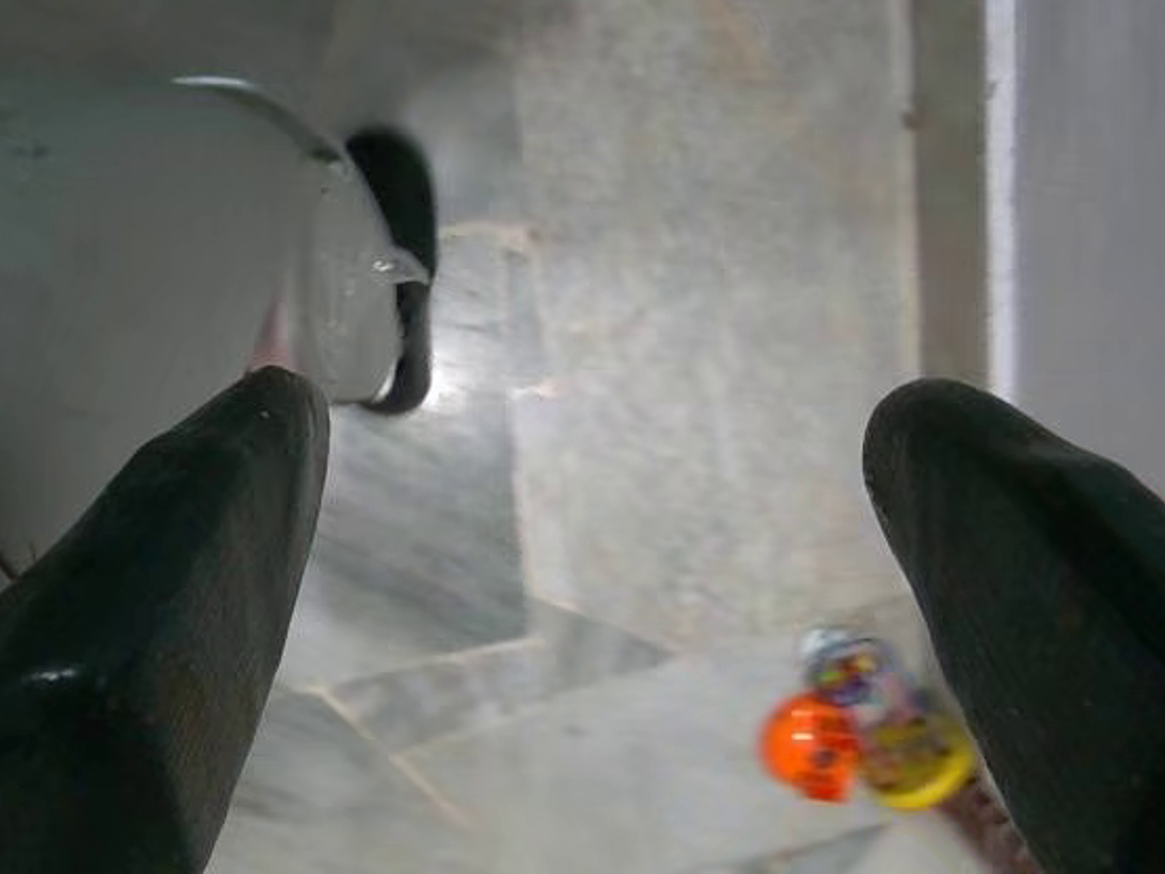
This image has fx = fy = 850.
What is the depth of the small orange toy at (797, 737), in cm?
66.7
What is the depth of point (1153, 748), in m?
0.060
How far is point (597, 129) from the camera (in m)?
0.585
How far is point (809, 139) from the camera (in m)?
0.600
